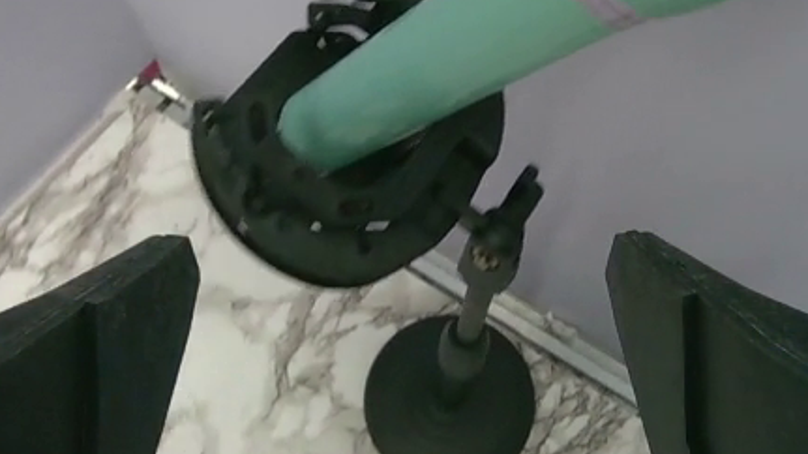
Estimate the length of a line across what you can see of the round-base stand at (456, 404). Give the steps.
True size ≈ 10.8 cm
Opposite edges: (364, 404), (533, 404)
Apparent size = 533 − 364 = 169 px
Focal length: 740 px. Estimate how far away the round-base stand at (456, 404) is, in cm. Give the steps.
Depth = focal length × true size / apparent size = 740 × 10.8 / 169 = 47.3 cm
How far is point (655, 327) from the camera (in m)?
0.123
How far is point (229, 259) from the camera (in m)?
0.523
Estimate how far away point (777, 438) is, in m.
0.080
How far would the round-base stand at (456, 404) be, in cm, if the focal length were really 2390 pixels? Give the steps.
Depth = focal length × true size / apparent size = 2390 × 10.8 / 169 = 152.7 cm
